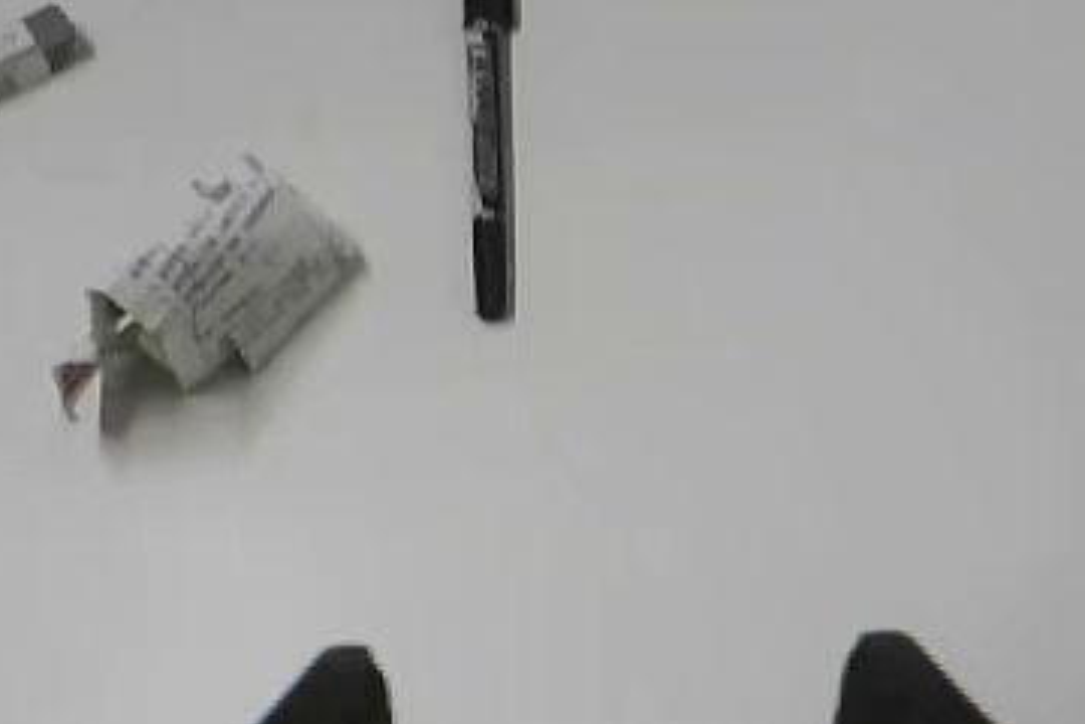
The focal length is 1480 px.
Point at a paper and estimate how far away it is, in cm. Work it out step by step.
Pixel: (212, 300)
Edge pixels: (100, 406), (307, 199)
Apparent span = √((307 - 100)² + (406 - 199)²) = 293 px
Actual span ≈ 7.1 cm
Depth = focal length × actual span / apparent span = 1480 × 7.1 / 293 = 35.9 cm
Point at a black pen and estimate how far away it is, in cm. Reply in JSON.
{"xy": [492, 7], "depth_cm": 40.9}
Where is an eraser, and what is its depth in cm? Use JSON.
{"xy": [43, 43], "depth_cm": 40.3}
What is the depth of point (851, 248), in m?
0.380
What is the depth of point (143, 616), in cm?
33.9
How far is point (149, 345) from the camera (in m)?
0.340
